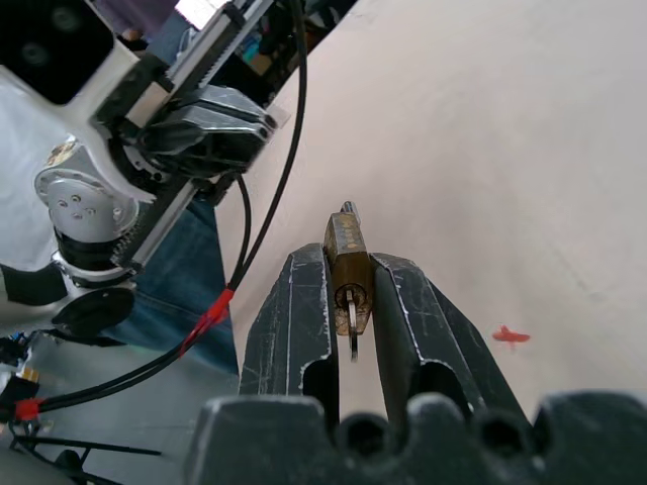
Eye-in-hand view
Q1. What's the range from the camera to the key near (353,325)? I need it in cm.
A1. Estimated at 9.4 cm.

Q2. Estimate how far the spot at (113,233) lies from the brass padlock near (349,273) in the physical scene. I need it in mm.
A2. I'd say 245 mm.

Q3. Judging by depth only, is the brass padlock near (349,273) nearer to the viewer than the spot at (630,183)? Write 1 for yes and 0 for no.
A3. 1

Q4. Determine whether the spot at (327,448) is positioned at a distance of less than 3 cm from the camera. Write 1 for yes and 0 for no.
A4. 0

